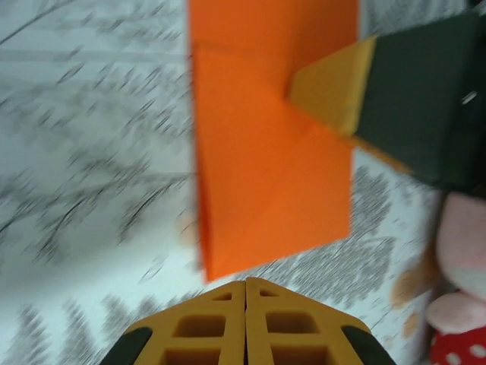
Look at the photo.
**The orange sheet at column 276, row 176: still ahead of the fingertips after they advance 3 inches in the direction they face? True or false?**
false

**What planar nudge makes the fingers point straight at the orange sheet (inches)?**
0.6 right, 0.5 up

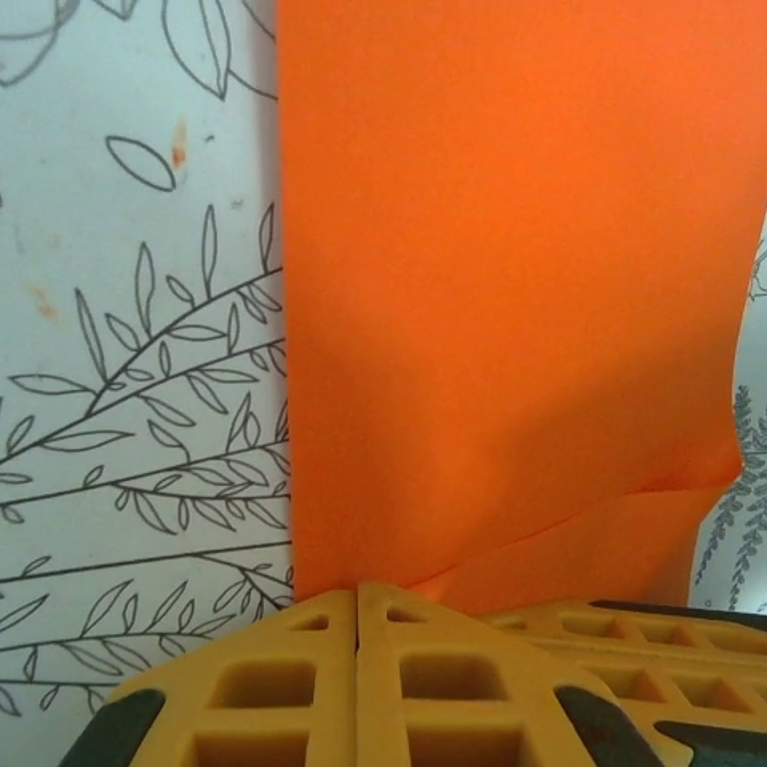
**What planar nudge makes the fingers point straight at the orange sheet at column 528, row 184 (inches)?**
0.9 right, 2.3 up

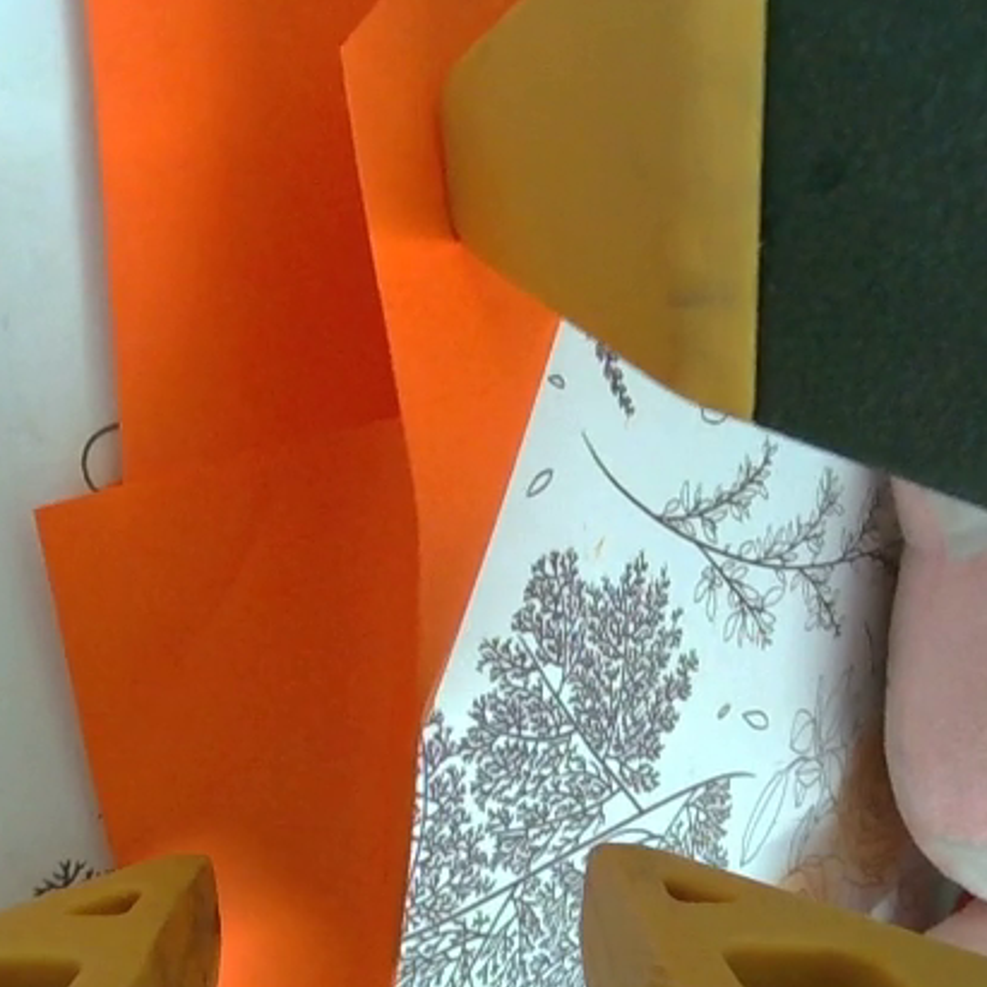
**What planar nudge makes the fingers point straight at the orange sheet at column 260, row 596 (inches)?**
0.6 left, 0.8 up

